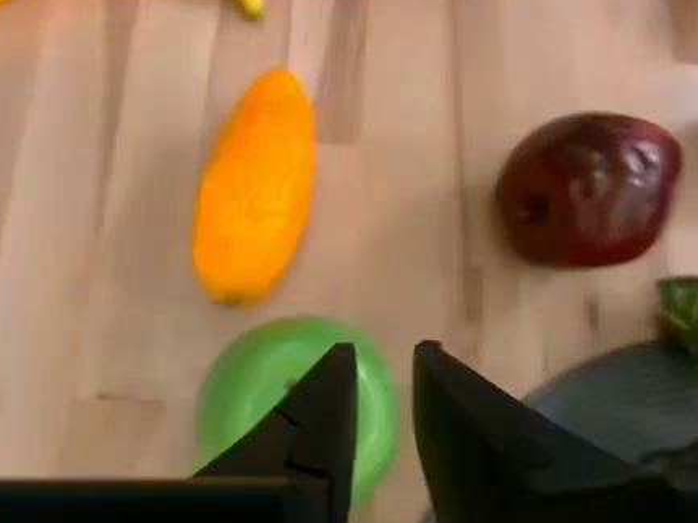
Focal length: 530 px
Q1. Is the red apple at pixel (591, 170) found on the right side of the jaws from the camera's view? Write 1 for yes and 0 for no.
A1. 1

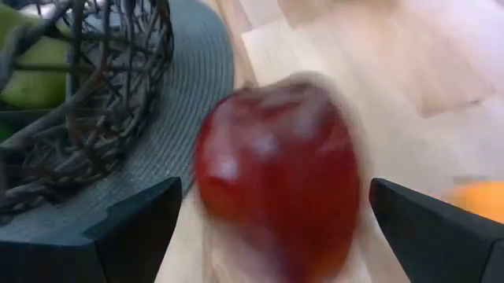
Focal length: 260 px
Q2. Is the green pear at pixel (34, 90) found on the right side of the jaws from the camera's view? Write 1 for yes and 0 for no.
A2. 0

